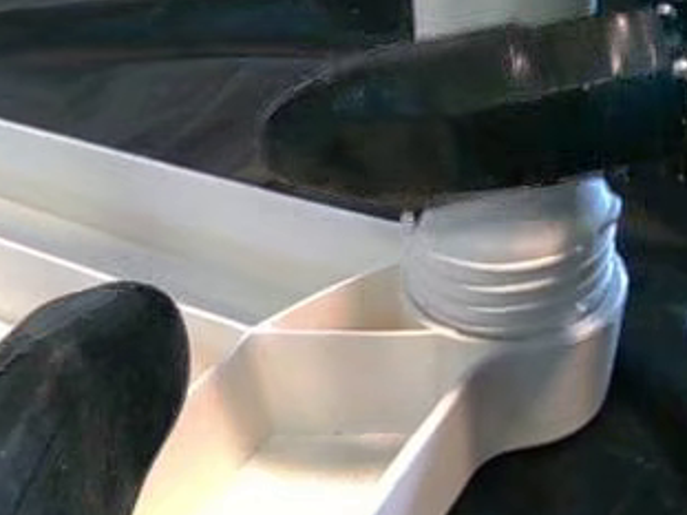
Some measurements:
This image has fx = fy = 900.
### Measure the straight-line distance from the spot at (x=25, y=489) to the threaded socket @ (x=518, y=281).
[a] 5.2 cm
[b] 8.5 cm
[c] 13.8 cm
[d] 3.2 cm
[c]

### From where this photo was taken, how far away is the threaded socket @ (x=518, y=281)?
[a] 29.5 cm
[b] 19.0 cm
[b]

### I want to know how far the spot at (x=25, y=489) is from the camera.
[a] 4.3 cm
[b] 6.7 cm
[b]

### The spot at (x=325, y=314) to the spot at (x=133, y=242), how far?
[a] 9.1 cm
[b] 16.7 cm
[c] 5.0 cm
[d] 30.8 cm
[a]

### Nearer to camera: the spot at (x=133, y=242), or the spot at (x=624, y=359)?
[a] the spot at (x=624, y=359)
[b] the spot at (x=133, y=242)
[a]

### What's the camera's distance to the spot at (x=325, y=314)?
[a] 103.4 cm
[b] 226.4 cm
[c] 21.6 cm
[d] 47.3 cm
[c]

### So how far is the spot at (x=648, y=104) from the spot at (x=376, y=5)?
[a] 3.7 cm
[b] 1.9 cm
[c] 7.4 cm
[c]

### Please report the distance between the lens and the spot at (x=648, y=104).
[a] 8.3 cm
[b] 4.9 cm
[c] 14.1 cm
[c]

